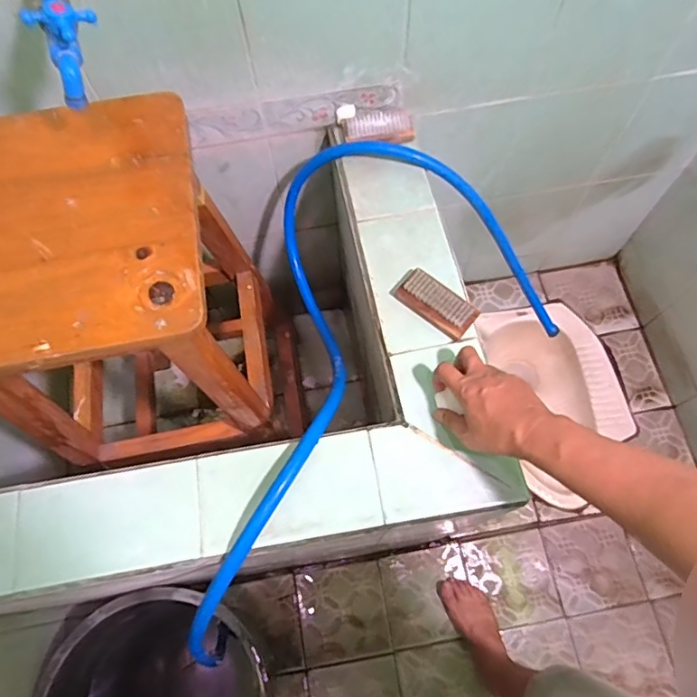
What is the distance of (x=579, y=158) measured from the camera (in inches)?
39.97

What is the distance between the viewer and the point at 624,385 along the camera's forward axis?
4.178 feet

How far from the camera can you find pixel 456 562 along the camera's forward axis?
1314 mm

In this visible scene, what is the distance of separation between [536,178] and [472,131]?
239mm

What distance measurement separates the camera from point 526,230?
138.7 centimetres

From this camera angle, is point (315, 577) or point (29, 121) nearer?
point (29, 121)

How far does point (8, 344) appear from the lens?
478 millimetres

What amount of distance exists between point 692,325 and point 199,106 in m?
1.059

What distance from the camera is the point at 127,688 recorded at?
1.068 m

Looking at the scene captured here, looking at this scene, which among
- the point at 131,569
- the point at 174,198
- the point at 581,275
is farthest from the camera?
the point at 581,275

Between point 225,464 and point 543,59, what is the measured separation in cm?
72.9

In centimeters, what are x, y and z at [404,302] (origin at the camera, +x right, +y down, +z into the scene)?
(7.2, -5.8, 67.9)

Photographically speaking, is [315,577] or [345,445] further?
[315,577]

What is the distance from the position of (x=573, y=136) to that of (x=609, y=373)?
58.5 centimetres

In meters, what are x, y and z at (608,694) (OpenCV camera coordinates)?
(0.308, 0.409, 0.632)

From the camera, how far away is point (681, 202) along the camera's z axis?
112.0 cm

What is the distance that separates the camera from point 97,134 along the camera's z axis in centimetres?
56.4

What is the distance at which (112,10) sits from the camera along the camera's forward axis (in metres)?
0.600

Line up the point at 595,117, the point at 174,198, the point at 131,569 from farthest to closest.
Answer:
the point at 595,117 → the point at 131,569 → the point at 174,198

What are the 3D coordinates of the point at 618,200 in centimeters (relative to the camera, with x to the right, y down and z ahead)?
(60.6, -33.1, 120.0)

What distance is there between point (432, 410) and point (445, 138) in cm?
51.3

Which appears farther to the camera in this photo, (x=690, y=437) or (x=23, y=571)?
(x=690, y=437)

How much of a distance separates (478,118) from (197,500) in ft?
2.394
